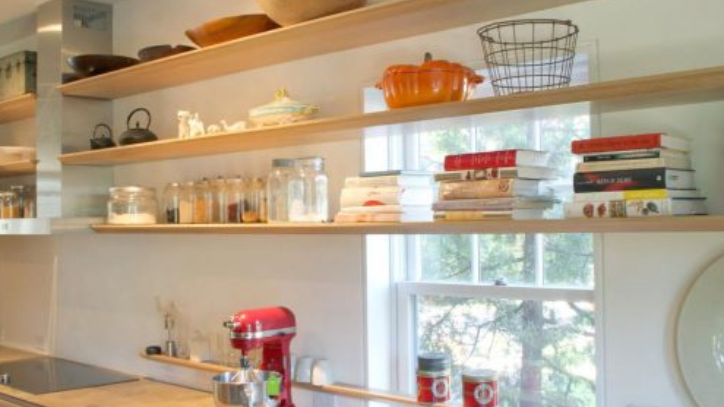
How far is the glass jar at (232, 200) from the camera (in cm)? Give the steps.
Edge pixels: (232, 176), (232, 223)
Actual span ≈ 17.8 cm
Span in pixels = 223 − 176 = 47 px
Focal length ≈ 790 px
Distance from the camera = focal length × actual span / span in pixels = 790 × 17.8 / 47 = 299.2 cm
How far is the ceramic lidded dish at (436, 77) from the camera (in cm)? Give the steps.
Edge pixels: (377, 87), (482, 75)
Actual span ≈ 29.6 cm
Span in pixels = √((482 − 377)² + (87 − 75)²) = 106 px
Distance from the camera = focal length × actual span / span in pixels = 790 × 29.6 / 106 = 220.6 cm
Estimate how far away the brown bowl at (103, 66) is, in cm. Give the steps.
Edge pixels: (69, 67), (138, 60)
Actual span ≈ 29.3 cm
Span in pixels = √((138 − 69)² + (67 − 60)²) = 69 px
Distance from the camera = focal length × actual span / span in pixels = 790 × 29.3 / 69 = 335.5 cm
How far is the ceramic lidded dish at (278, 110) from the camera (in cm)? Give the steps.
Edge pixels: (248, 117), (316, 106)
Actual span ≈ 23.2 cm
Span in pixels = √((316 − 248)² + (117 − 106)²) = 69 px
Distance from the camera = focal length × actual span / span in pixels = 790 × 23.2 / 69 = 265.6 cm
